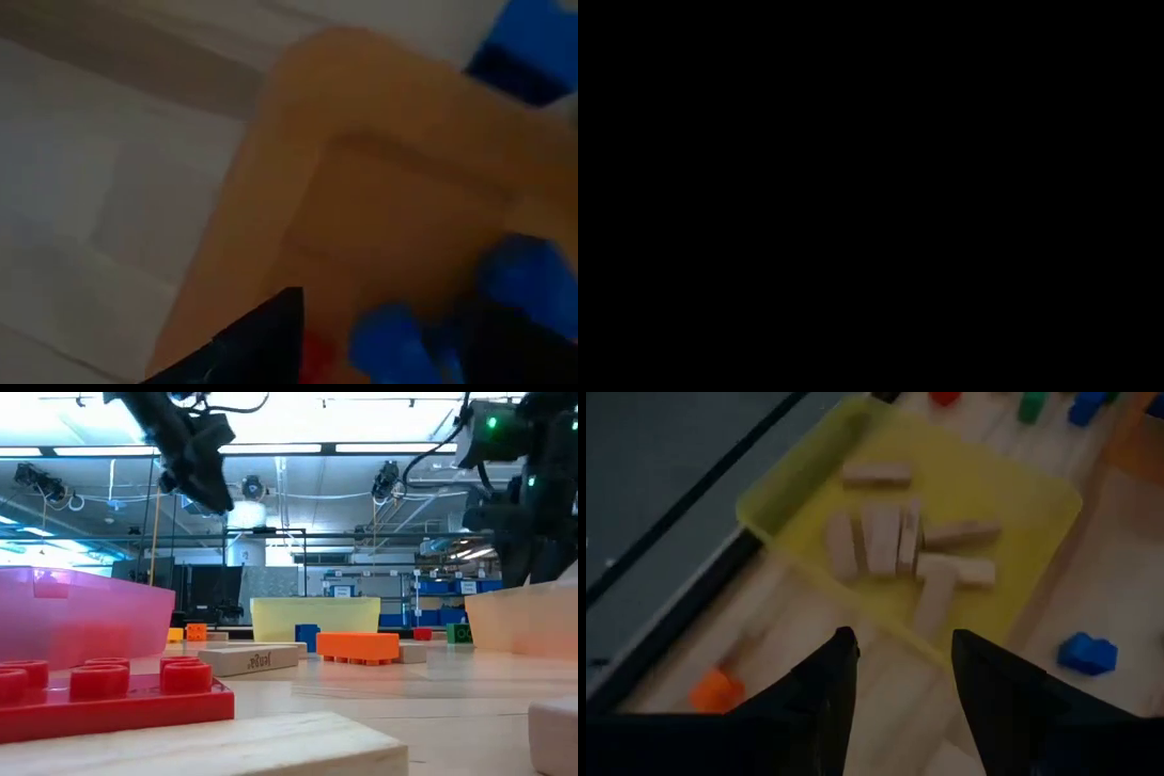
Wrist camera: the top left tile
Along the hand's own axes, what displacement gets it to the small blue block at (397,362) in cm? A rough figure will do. right: 1; down: 3; forward: 2
